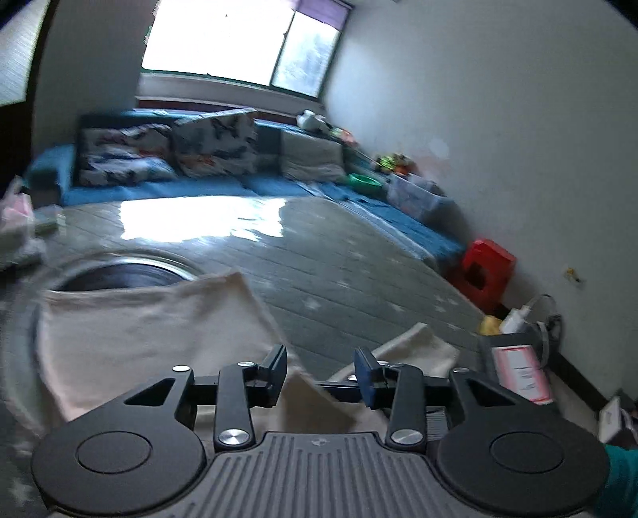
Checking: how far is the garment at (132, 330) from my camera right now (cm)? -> roughly 27.5 cm
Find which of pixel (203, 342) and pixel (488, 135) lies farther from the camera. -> pixel (488, 135)
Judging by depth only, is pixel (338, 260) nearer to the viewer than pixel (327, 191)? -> yes
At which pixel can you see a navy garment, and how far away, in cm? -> No navy garment in view, so I can't say.
